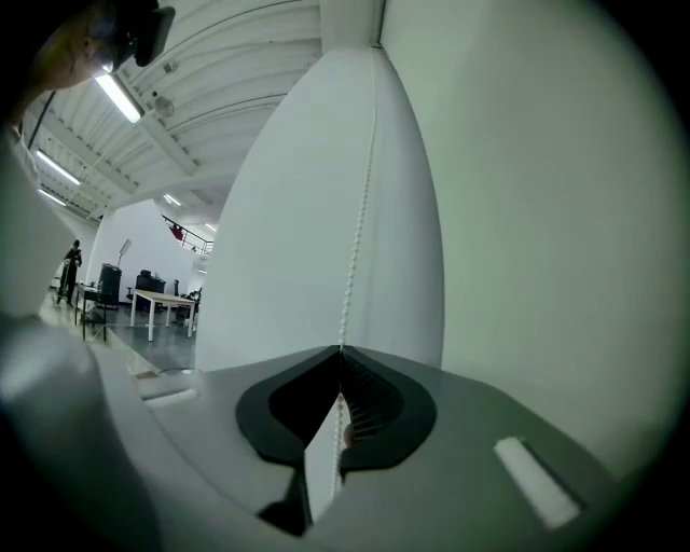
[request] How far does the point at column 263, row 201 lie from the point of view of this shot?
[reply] 146 mm
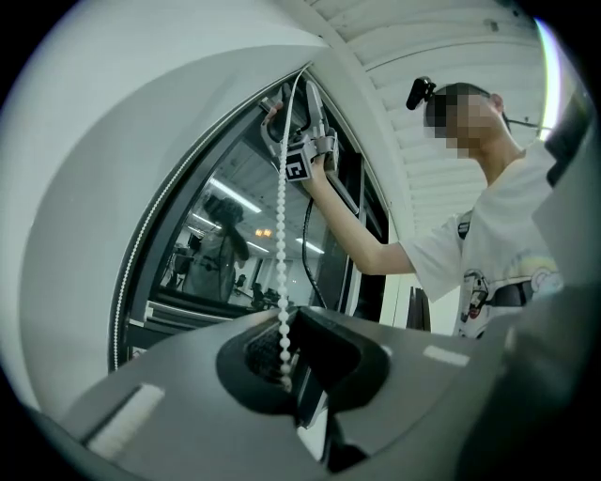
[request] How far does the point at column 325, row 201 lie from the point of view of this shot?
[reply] 294 mm
